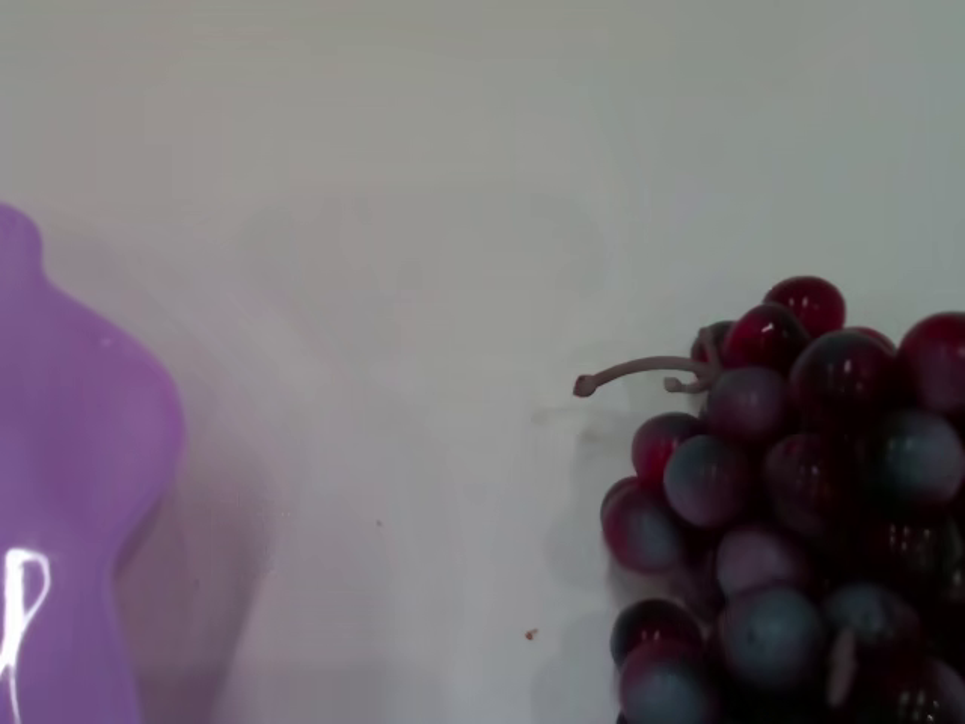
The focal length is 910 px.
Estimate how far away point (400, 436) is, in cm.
25.8
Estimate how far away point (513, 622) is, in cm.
22.6
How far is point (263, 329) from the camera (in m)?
0.283
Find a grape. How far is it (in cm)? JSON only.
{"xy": [709, 475], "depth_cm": 18.6}
